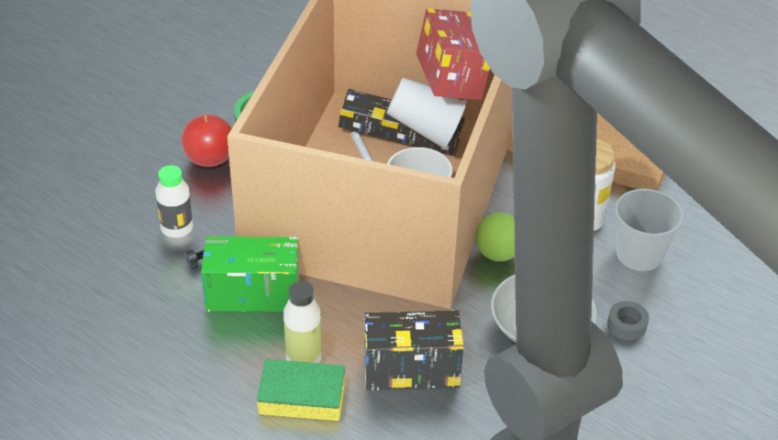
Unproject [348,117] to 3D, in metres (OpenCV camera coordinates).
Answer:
(-0.061, -0.152, 1.896)

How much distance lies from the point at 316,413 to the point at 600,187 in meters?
0.504

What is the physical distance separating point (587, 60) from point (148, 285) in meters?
0.852

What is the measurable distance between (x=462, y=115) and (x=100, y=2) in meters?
0.676

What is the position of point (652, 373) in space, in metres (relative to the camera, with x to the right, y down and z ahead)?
(0.334, 0.194, 1.617)

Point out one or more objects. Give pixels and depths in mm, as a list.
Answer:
- cup (646, 219): 1769 mm
- sponge (301, 390): 1547 mm

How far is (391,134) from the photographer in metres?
1.901

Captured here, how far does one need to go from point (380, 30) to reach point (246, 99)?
0.742 ft

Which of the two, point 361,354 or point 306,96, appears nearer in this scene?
point 361,354

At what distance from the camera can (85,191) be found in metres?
1.839

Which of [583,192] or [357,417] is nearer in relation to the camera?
[583,192]

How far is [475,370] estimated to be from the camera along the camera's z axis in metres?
1.613

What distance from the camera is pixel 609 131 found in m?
1.915

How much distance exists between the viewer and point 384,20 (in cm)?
189.2

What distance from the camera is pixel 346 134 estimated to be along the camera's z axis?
1938mm

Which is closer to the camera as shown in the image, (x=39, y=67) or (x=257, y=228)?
(x=257, y=228)

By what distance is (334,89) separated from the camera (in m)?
2.009

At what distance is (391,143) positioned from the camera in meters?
1.925
